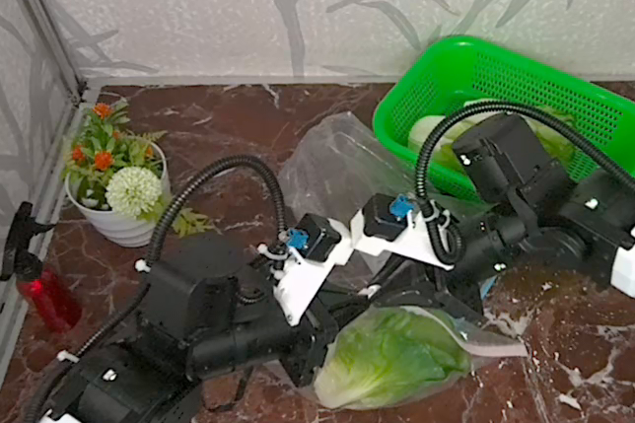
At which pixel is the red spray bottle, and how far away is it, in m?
(57, 308), 0.916 m
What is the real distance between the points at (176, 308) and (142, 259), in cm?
4.6
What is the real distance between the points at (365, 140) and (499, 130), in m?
0.473
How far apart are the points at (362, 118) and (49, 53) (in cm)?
52.2
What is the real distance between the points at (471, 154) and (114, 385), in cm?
32.4
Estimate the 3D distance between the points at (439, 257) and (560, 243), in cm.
11.5
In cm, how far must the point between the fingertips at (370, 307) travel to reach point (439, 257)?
12.7
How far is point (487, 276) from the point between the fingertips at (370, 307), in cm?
13.1
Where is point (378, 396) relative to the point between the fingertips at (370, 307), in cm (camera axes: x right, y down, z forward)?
0.6, 12.0, 9.3
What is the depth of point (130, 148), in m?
0.951
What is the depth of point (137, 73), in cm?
125.9
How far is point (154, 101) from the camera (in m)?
1.214
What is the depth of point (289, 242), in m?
0.598
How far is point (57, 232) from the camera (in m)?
1.045
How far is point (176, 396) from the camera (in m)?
0.535
